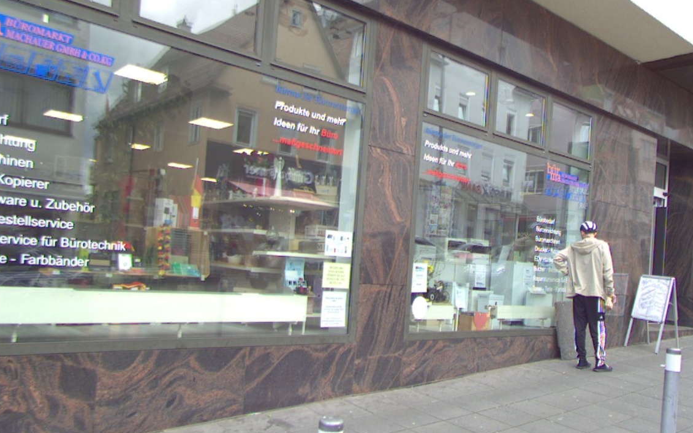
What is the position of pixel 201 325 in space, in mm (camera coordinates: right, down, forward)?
(-1223, 894, 5136)

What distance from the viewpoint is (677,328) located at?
374 inches

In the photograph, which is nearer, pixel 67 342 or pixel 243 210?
pixel 67 342

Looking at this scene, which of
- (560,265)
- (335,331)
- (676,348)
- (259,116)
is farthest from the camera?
(259,116)

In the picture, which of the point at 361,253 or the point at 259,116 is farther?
the point at 259,116

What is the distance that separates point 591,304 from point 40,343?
5.75 m

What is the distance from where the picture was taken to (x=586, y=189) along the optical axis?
317 inches

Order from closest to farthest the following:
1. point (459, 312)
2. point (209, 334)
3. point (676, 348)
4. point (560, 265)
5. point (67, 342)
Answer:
1. point (67, 342)
2. point (209, 334)
3. point (459, 312)
4. point (560, 265)
5. point (676, 348)

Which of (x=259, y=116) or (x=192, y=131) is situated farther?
(x=192, y=131)

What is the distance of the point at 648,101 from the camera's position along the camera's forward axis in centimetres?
866

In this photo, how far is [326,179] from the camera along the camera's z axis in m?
6.19

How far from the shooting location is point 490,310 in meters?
6.83

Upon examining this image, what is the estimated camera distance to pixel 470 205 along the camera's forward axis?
449 inches

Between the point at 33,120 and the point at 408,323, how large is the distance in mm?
8518

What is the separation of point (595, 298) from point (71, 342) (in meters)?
5.57

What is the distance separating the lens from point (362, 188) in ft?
17.9

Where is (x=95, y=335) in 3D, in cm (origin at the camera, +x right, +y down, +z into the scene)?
(-179, 82, 433)

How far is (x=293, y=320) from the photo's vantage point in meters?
5.19

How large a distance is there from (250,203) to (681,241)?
8.02 metres

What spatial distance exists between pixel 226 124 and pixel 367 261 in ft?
18.7

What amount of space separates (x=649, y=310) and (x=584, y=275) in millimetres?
2172

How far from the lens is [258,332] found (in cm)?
519

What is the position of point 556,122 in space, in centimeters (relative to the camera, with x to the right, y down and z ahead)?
(304, -130, 885)
